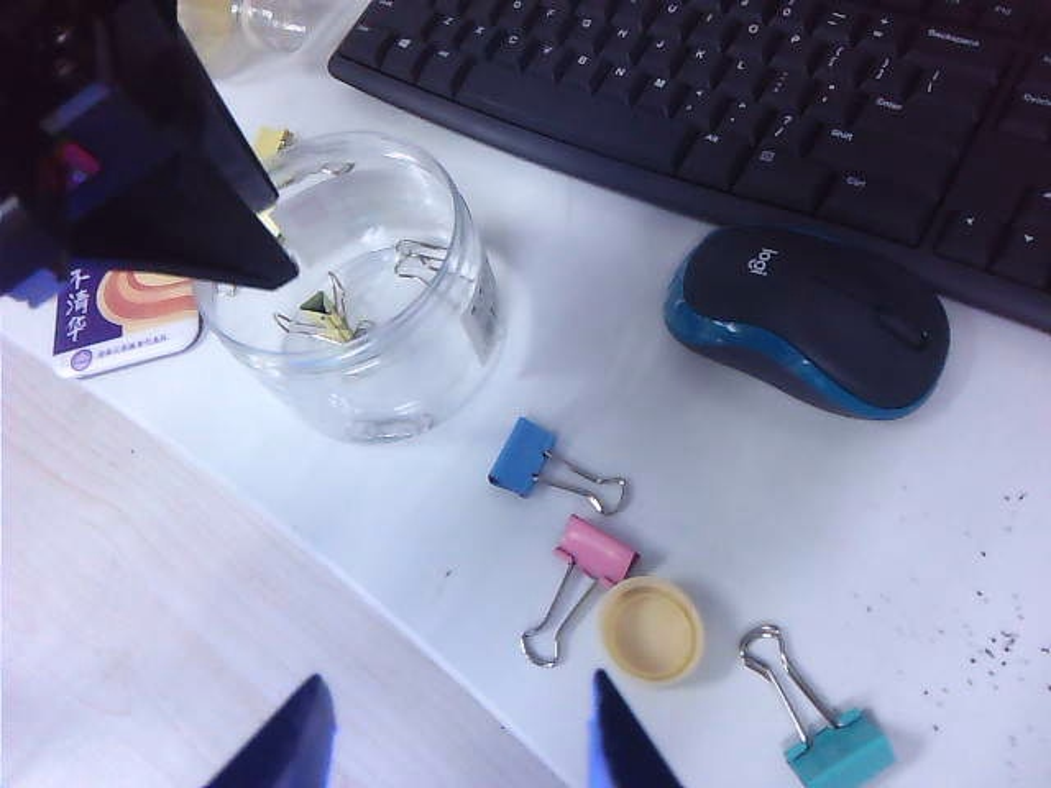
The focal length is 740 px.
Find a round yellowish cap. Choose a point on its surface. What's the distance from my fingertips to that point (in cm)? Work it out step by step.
Where the fingertips would meet: at (465, 682), depth: about 9.6 cm
Round yellowish cap: at (651, 624), depth: about 24.2 cm
Forward = object depth - fingertip depth = 24.2 - 9.6 = 14.6 cm
Right of the fingertips: about 4.6 cm
Down from the fingertips: about 3.8 cm
Total distance = sqrt(forward^2 + right^2 + down^2) = sqrt(14.6^2 + 4.6^2 + 3.8^2) = 15.8 cm
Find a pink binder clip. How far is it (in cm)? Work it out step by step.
Pixel: (585, 549)
Edge pixels: (534, 661), (605, 534)
Apparent size = sqrt((605 - 534)^2 + (661 - 534)^2) = 145 px
Actual size: about 4.8 cm
Depth = focal length * actual size / apparent size = 740 * 4.8 / 145 = 24.5 cm
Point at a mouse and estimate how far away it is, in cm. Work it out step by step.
Pixel: (808, 312)
Edge pixels: (687, 257), (940, 372)
Apparent size = sqrt((940 - 687)^2 + (372 - 257)^2) = 278 px
Actual size: about 9.4 cm
Depth = focal length * actual size / apparent size = 740 * 9.4 / 278 = 25.0 cm
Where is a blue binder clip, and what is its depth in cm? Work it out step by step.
Pixel: (527, 450)
Edge pixels: (503, 448), (621, 507)
Apparent size = sqrt((621 - 503)^2 + (507 - 448)^2) = 132 px
Actual size: about 4.7 cm
Depth = focal length * actual size / apparent size = 740 * 4.7 / 132 = 26.3 cm
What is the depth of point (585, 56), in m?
0.338
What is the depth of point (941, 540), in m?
0.242
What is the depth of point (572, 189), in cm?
33.6
